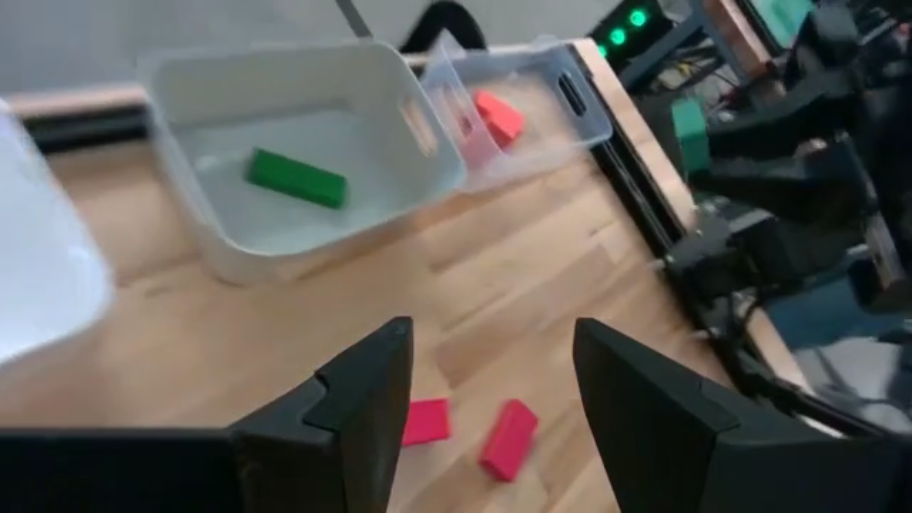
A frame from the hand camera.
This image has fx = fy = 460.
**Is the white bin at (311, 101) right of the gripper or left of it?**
Left

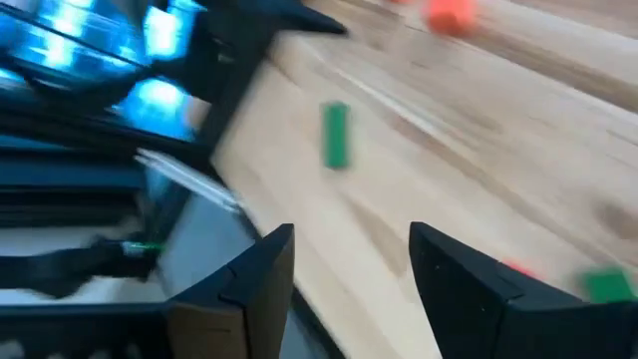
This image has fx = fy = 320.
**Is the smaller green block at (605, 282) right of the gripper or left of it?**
Right

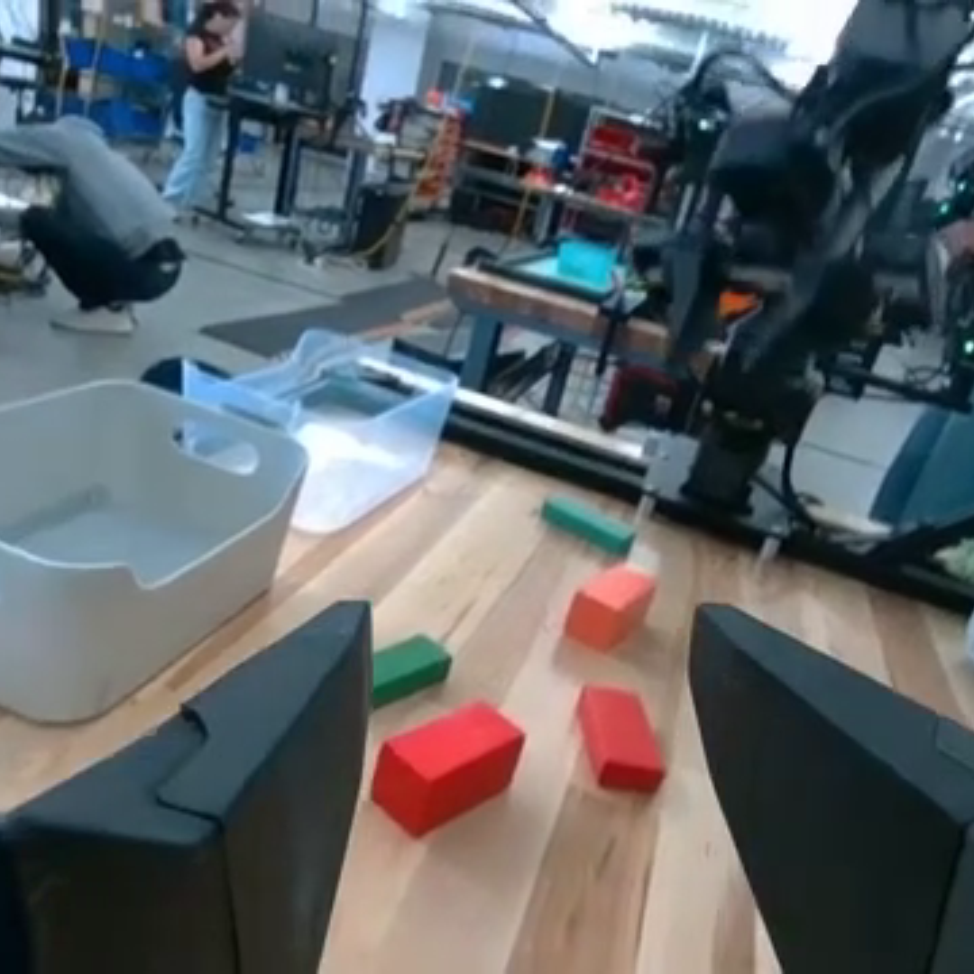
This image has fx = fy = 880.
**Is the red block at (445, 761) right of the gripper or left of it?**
Left

